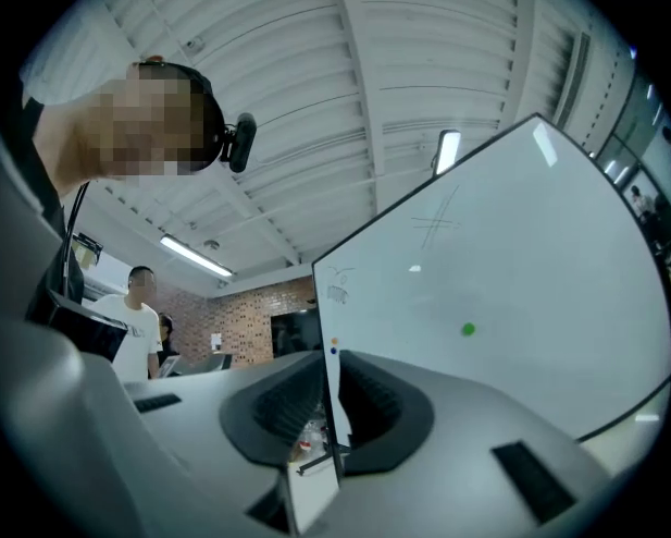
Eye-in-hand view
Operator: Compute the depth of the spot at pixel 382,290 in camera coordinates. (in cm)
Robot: 56.7
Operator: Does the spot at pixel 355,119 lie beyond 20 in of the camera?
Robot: Yes.
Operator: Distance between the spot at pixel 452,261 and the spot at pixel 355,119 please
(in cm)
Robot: 150.3
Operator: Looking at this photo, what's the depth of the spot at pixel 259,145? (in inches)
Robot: 48.2
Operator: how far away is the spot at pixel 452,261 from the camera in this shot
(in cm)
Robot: 41.4
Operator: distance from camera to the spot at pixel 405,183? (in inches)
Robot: 72.0
